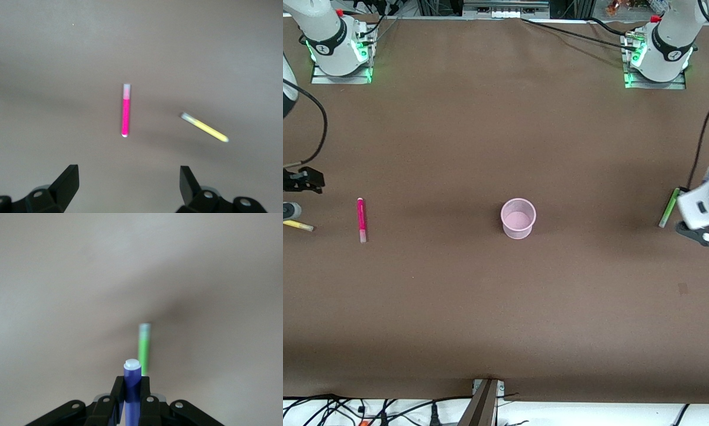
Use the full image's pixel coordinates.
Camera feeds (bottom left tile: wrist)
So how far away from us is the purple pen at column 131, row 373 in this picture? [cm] 14.6 centimeters
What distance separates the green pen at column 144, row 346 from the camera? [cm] 38.6 centimeters
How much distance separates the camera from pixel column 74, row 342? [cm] 39.9 centimeters
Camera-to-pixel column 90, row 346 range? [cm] 40.0 centimeters
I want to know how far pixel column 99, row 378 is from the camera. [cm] 43.6 centimeters
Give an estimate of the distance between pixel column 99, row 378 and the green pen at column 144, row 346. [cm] 15.5 centimeters
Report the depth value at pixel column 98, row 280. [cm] 34.3 centimeters
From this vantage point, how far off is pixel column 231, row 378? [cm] 41.5 centimeters
